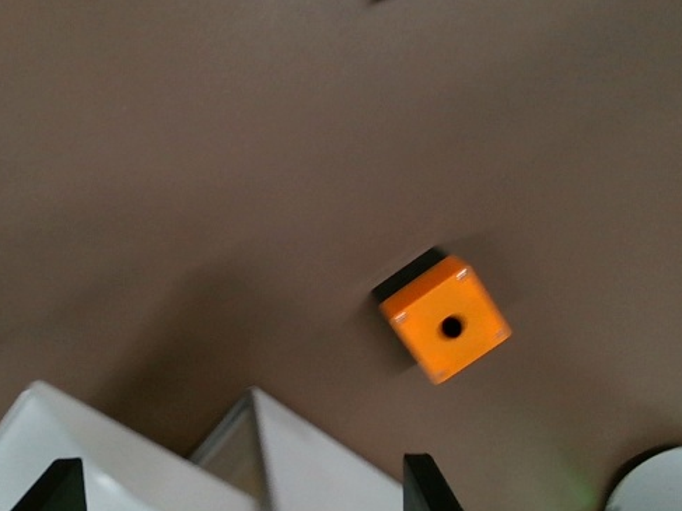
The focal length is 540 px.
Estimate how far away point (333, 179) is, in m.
0.455
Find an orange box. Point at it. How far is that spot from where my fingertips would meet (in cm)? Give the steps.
Where the fingertips would meet: pixel (244, 465), depth ≈ 16.4 cm
Orange box: pixel (437, 304), depth ≈ 43.3 cm
Forward = object depth - fingertip depth = 43.3 - 16.4 = 26.9 cm
Right of the fingertips ≈ 13.6 cm
Down from the fingertips ≈ -3.1 cm
Straight-line distance = √(forward² + right² + down²) = √(26.9² + 13.6² + (-3.1)²) = 30.3 cm
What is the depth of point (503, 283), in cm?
50.2
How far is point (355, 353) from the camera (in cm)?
50.8
